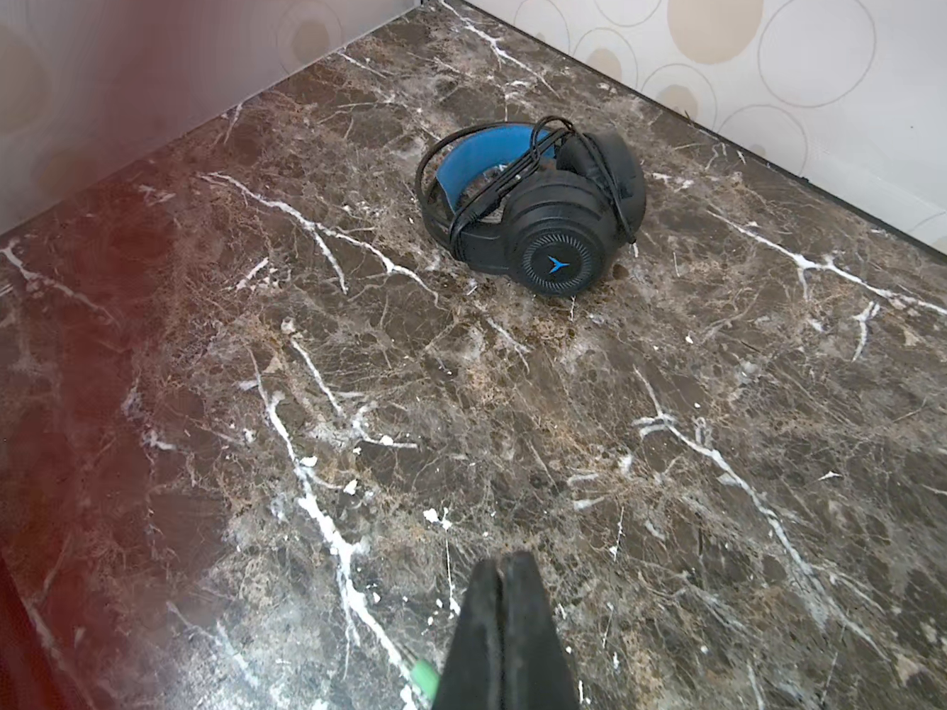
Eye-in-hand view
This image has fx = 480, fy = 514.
offset to the black headphones located at (570, 178), gripper frame = Right 56 millimetres, up 2 millimetres and forward 316 millimetres.
